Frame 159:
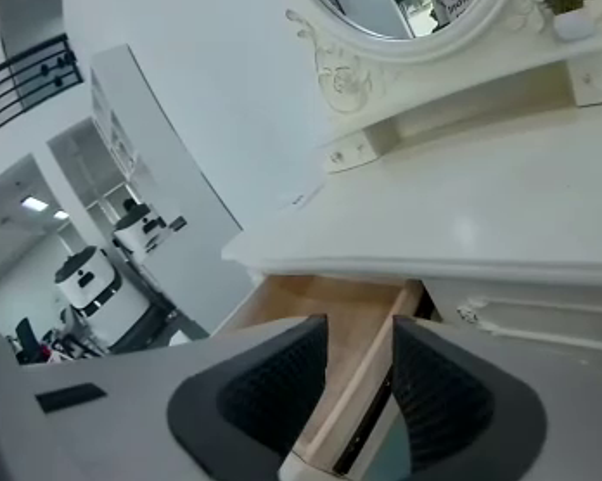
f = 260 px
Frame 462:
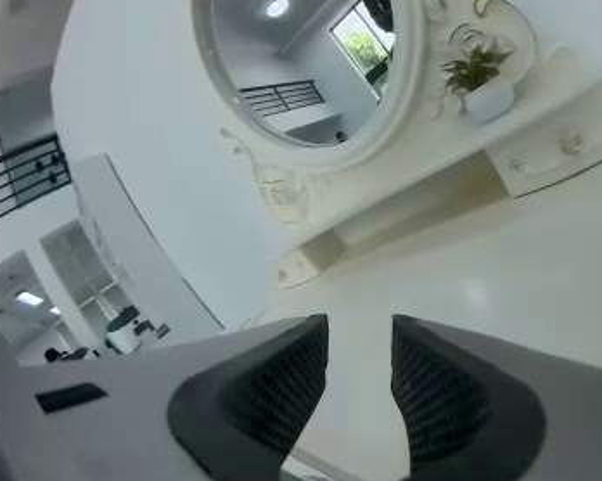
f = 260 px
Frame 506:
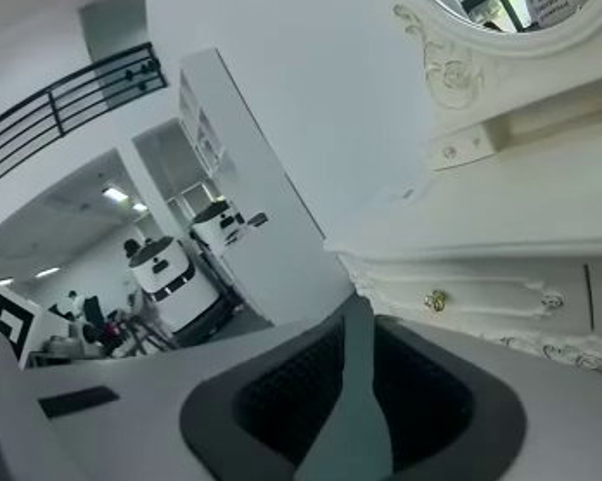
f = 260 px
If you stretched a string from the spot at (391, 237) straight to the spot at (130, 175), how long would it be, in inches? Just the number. 139.3
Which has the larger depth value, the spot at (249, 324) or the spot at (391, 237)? spot at (249, 324)
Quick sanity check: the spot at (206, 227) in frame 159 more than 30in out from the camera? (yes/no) yes
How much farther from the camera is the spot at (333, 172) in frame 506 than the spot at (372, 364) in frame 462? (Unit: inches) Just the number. 37.5
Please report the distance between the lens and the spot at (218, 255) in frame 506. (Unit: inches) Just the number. 60.3
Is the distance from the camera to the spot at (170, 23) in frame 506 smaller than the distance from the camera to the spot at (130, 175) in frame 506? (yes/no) yes
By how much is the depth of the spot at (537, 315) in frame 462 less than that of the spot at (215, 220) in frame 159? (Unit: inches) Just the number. 59.6
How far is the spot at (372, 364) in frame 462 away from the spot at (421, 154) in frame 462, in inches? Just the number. 13.0
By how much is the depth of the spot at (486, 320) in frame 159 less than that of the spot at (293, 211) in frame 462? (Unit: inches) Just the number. 16.2
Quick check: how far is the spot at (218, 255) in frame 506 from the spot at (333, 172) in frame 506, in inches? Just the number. 32.0
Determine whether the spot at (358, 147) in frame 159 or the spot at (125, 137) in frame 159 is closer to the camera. spot at (358, 147) in frame 159
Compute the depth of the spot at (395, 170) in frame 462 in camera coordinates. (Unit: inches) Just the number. 16.9
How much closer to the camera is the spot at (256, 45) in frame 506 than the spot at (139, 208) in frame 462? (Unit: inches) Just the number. 19.1
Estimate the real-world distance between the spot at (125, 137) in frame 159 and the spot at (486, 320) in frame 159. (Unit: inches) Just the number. 72.1
